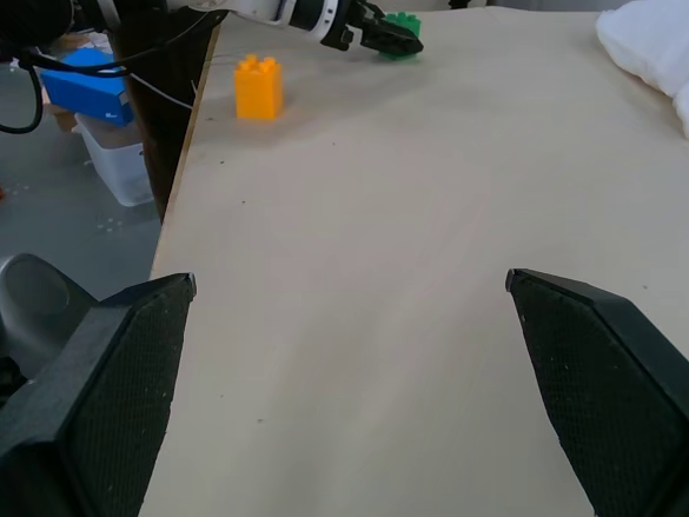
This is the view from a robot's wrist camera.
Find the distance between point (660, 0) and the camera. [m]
0.521 metres
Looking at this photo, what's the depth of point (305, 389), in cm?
18.3 centimetres
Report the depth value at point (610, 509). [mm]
71 millimetres
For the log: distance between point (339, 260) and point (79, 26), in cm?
29.0 centimetres
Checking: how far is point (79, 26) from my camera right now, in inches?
13.6 inches
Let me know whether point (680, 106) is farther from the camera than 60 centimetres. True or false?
false
